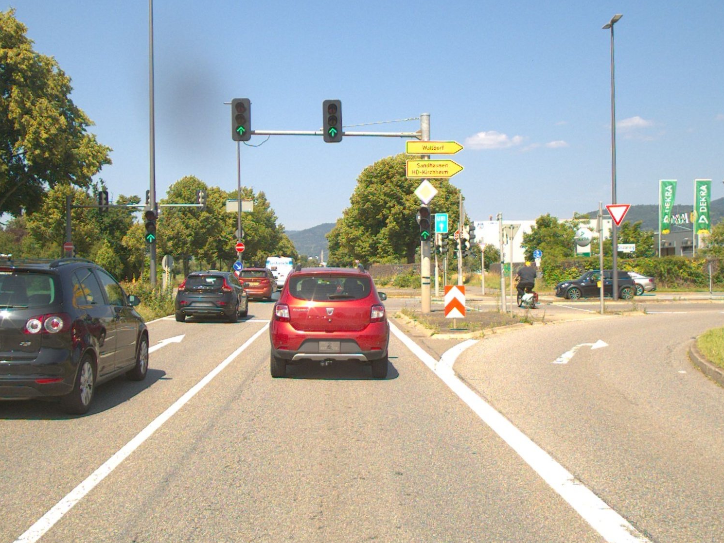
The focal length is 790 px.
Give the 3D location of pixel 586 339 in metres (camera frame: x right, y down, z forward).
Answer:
(5.03, 1.46, 17.83)

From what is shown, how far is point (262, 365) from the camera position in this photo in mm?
12756

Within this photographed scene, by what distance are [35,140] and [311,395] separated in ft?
128

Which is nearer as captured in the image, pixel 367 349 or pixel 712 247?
pixel 367 349

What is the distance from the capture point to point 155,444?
22.6 feet

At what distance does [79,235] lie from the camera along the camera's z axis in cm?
5936

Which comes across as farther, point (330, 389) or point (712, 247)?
point (712, 247)

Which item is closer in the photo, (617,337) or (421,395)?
(421,395)

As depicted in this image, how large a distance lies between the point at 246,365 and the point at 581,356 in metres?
6.13

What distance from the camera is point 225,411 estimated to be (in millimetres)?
8619

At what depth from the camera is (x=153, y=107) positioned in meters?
27.2

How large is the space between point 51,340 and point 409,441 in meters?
3.48

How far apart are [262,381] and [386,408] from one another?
261 centimetres

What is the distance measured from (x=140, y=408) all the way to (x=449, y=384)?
13.7 feet

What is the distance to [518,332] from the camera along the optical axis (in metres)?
19.3

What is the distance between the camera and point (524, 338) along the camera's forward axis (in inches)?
702

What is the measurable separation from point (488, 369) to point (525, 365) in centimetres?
105

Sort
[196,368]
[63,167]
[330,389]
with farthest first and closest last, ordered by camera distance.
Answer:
[63,167] → [196,368] → [330,389]

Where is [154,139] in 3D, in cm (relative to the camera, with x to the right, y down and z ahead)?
(-727, -440, 2718)

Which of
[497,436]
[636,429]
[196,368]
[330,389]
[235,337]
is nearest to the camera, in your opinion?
[497,436]

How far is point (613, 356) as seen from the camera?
575 inches

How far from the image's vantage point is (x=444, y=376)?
11449 millimetres

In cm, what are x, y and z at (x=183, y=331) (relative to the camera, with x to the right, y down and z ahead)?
(-435, 141, 1904)
